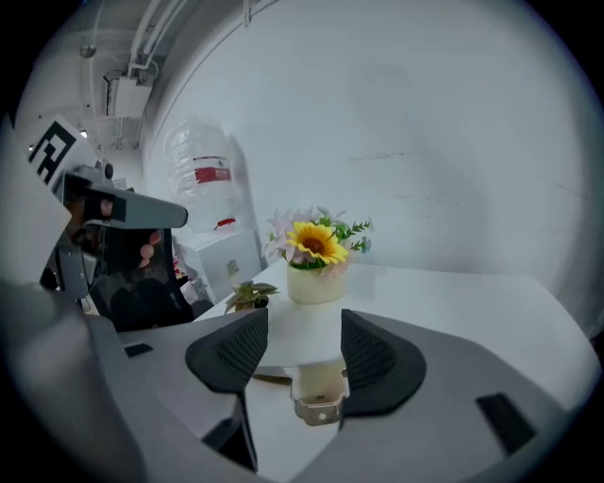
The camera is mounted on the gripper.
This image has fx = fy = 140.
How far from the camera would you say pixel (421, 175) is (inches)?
Its depth is about 11.8 inches.
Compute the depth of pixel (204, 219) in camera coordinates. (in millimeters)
Roughly 517 millimeters.
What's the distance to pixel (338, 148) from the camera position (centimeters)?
The depth is 38.3 centimeters.
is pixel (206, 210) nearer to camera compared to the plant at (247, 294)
No.
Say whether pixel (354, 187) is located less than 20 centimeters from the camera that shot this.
No.
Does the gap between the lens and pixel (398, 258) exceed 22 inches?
No.
